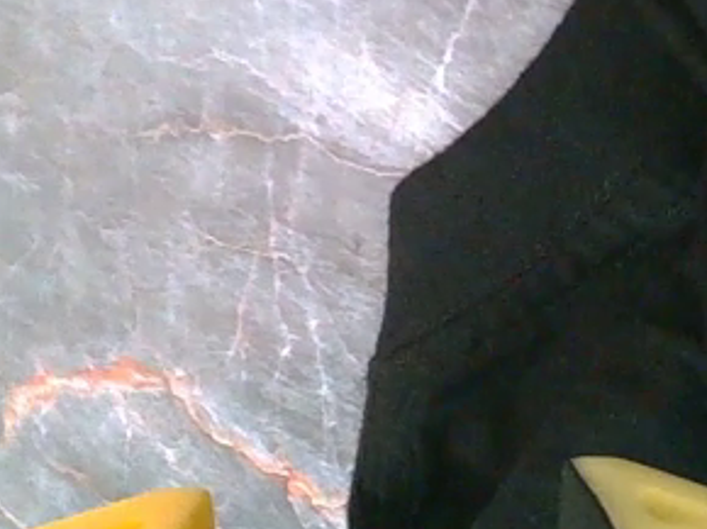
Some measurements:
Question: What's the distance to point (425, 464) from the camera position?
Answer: Around 15.3 cm.

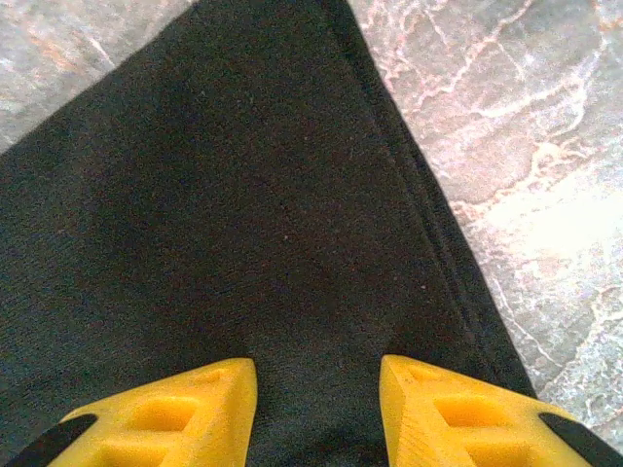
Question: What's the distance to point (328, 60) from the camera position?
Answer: Around 7.1 cm.

